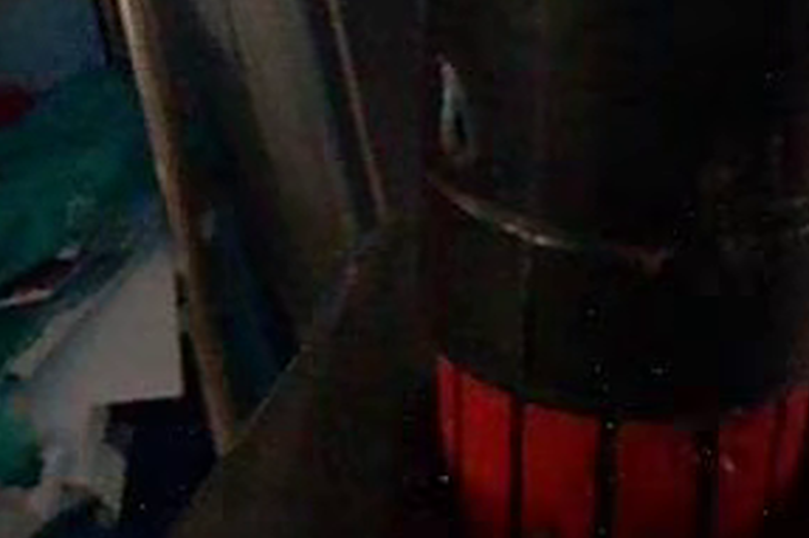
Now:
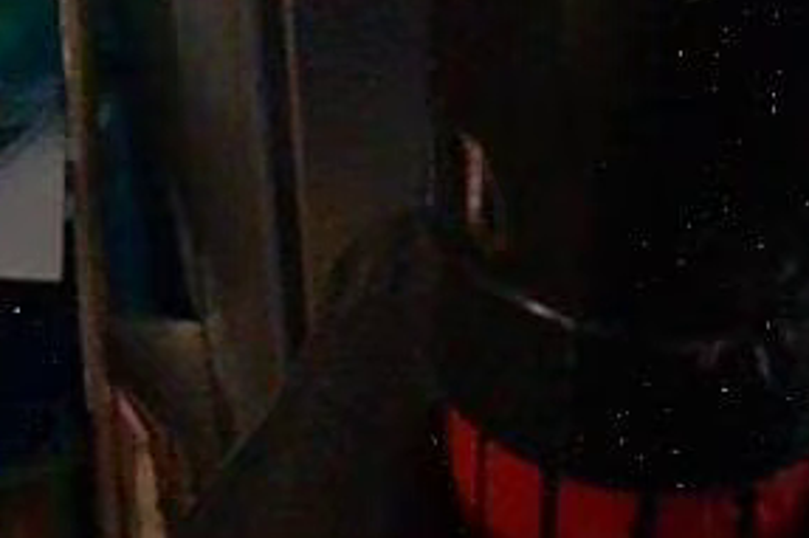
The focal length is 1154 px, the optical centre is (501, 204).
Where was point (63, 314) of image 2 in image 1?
[191, 428]
